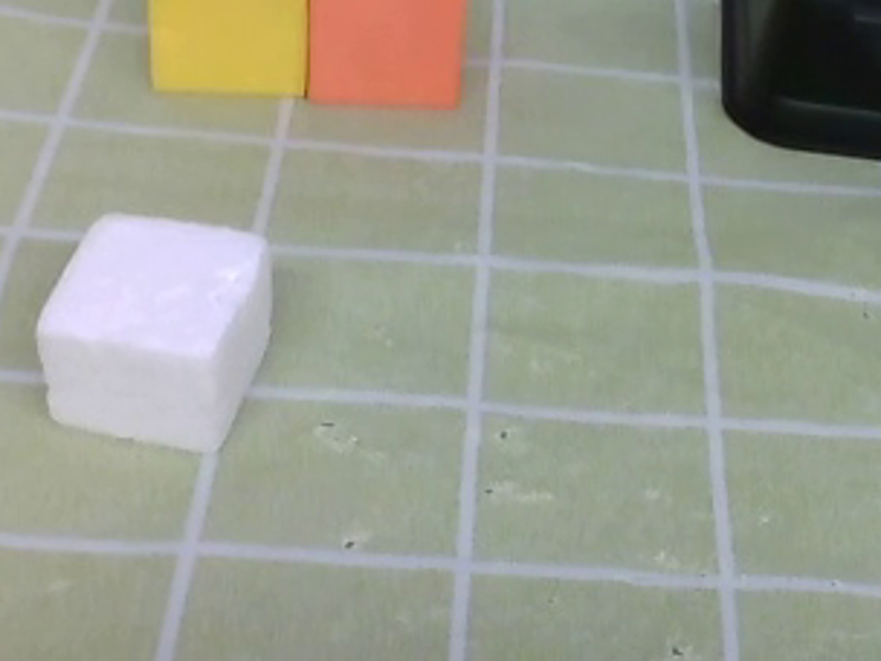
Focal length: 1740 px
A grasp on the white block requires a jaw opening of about 0.042m.
